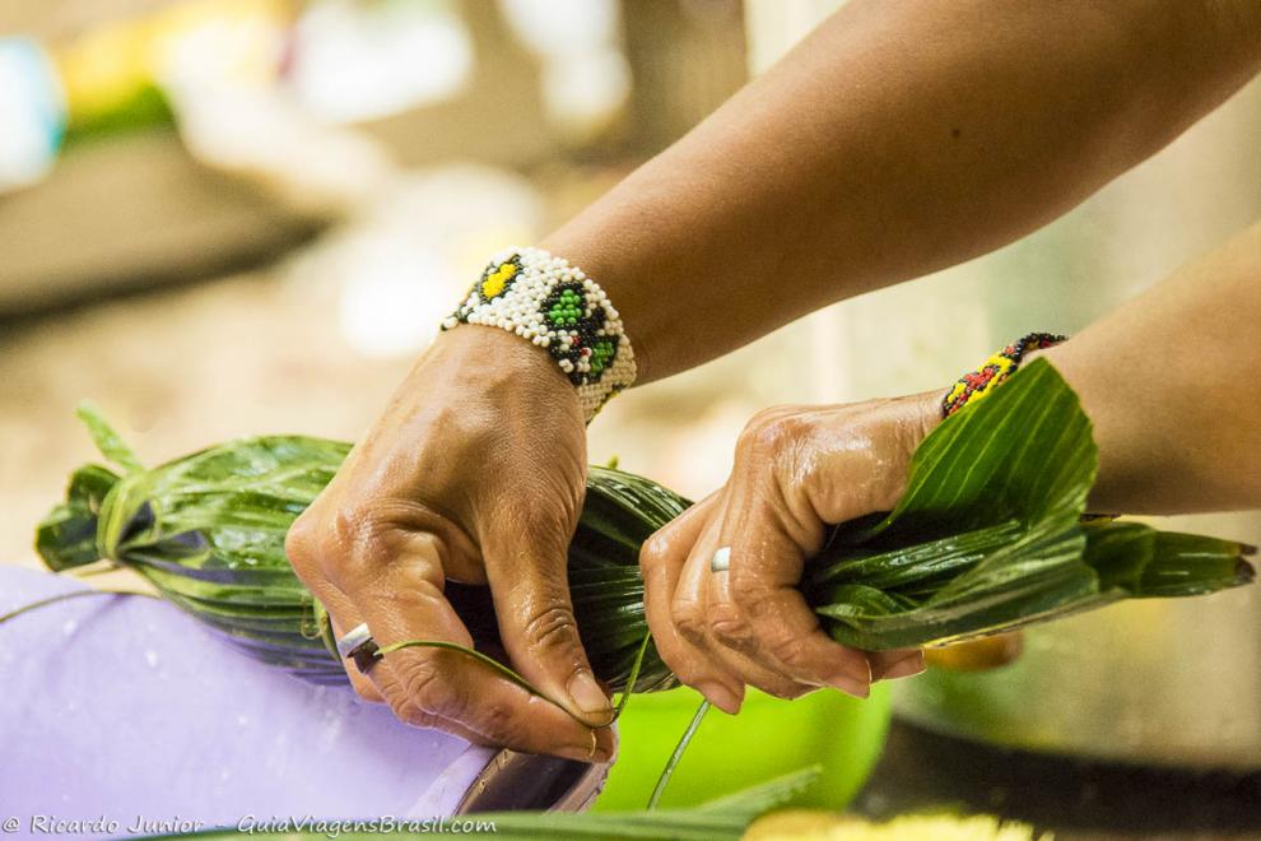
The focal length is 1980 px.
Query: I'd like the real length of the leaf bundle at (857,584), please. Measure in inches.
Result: 14.4 in
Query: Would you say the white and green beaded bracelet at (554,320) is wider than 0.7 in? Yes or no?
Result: yes
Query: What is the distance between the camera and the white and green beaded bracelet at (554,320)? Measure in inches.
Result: 27.5 in
